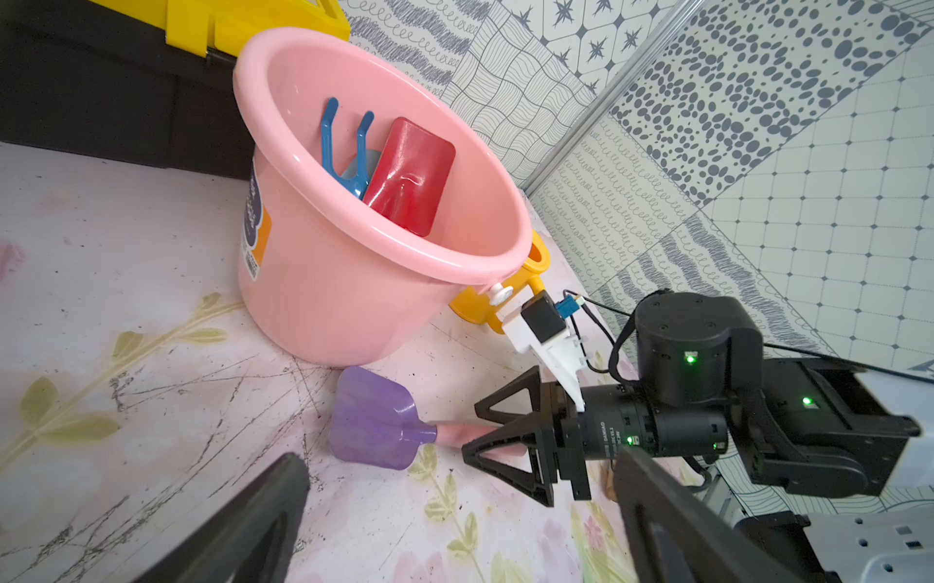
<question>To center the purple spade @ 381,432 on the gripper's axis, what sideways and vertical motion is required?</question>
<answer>It's 6.5 cm to the left and 13.3 cm down.</answer>
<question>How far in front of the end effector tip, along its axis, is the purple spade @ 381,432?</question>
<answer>The purple spade @ 381,432: 12.4 cm.</answer>
